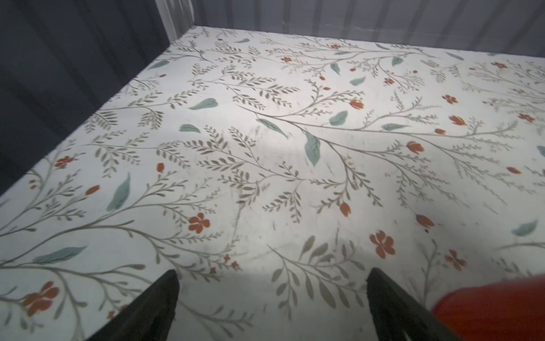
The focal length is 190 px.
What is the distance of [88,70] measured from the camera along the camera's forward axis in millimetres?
249

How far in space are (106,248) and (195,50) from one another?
0.920 ft

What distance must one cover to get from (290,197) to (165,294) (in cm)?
9.6

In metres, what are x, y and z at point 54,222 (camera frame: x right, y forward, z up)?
(-0.155, 0.136, -0.034)

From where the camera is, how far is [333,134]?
0.19 meters

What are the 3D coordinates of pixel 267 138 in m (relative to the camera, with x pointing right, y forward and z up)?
(-0.005, 0.188, 0.029)

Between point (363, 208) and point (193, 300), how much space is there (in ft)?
0.42

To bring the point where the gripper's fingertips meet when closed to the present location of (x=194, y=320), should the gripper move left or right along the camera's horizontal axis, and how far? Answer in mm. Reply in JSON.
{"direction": "left", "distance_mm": 42}

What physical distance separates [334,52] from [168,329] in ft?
1.15

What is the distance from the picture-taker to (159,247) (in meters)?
0.13

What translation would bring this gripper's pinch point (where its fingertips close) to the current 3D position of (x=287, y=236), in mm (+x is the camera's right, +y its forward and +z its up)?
(11, 39, 8)

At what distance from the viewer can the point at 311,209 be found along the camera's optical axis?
5.70 inches

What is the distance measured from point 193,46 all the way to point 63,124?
19.7cm

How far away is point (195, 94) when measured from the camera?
0.23 metres

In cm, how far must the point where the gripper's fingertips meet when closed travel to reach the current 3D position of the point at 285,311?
2.9

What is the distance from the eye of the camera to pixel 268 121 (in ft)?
0.66

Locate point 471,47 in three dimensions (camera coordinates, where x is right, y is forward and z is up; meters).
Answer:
(0.359, 0.345, 0.208)

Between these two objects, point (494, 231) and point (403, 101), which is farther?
point (403, 101)

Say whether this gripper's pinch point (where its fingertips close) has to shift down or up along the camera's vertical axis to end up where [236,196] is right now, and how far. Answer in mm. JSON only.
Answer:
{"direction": "up", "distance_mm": 32}

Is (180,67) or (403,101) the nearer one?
(403,101)

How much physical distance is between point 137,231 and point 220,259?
62 mm

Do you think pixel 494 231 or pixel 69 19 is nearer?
pixel 494 231

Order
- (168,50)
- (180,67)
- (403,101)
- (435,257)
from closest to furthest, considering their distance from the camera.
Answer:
1. (435,257)
2. (403,101)
3. (180,67)
4. (168,50)

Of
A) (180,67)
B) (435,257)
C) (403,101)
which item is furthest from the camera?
(180,67)

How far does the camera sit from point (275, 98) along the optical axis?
0.744ft

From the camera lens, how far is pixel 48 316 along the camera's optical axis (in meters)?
0.10

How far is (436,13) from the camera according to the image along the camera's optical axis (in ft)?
1.05
